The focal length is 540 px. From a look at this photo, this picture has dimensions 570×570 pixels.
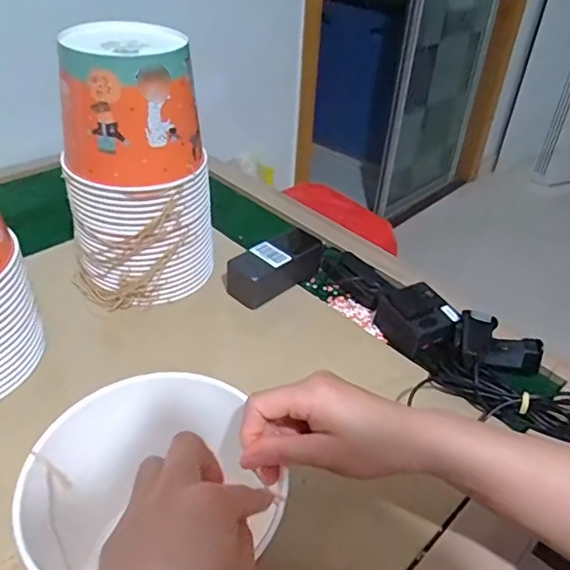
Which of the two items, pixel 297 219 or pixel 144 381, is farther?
pixel 297 219

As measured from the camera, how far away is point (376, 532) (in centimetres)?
46.3

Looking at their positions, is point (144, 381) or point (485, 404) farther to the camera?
point (485, 404)

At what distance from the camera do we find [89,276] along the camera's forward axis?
67.3 centimetres

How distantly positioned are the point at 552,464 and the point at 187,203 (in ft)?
1.429

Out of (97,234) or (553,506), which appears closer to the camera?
(553,506)

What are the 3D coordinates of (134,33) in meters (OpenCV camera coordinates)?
(-0.163, -0.272, 0.573)

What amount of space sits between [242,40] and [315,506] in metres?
1.392

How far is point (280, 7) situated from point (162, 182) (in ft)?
3.450

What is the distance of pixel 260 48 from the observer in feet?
5.030

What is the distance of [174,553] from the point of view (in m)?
0.243

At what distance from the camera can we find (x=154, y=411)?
40.5cm

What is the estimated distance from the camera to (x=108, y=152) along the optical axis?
0.544m

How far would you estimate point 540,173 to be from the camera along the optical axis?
2.645 meters

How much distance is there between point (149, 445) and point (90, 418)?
48 mm

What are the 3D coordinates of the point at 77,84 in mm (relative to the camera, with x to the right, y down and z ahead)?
(-204, -196, 519)

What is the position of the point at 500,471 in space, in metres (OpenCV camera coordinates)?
(0.137, 0.118, 0.345)

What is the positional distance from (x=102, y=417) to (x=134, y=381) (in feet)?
0.111

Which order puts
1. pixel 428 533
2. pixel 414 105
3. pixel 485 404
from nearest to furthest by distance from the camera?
pixel 428 533
pixel 485 404
pixel 414 105

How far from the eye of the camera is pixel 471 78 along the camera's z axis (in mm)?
2316

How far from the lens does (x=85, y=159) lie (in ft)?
1.820

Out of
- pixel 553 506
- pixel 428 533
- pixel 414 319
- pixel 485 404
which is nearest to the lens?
pixel 553 506

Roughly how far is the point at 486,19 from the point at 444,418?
2322 millimetres
